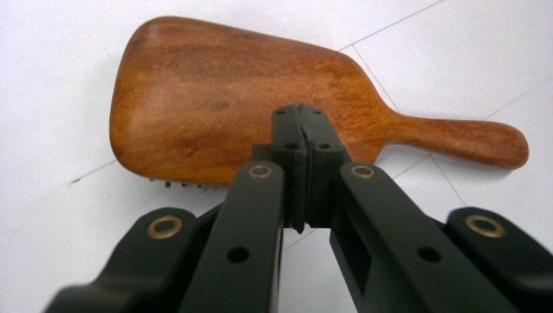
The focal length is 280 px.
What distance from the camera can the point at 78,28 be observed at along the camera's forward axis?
0.597 ft

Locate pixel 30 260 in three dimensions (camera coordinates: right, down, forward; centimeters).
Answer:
(-12.8, 5.4, 14.6)

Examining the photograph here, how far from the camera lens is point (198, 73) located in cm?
12.6

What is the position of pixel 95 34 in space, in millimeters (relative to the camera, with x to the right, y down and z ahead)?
(-117, -79, 182)

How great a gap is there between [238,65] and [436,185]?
14.2cm

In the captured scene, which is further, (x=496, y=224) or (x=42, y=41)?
(x=42, y=41)

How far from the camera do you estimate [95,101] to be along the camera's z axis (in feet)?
0.561

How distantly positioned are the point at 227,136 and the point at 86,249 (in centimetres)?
10.2

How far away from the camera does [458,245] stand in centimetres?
6.2

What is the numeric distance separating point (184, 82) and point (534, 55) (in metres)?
0.253

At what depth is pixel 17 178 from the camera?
0.156 meters

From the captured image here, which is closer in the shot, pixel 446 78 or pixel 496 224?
pixel 496 224

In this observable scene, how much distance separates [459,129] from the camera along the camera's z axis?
164mm

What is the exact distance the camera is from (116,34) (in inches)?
7.21

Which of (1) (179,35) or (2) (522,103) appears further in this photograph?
(2) (522,103)

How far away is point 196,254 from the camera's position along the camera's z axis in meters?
0.063

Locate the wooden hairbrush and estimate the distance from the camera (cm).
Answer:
[234, 103], 12.7 cm

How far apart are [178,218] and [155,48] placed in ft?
0.295
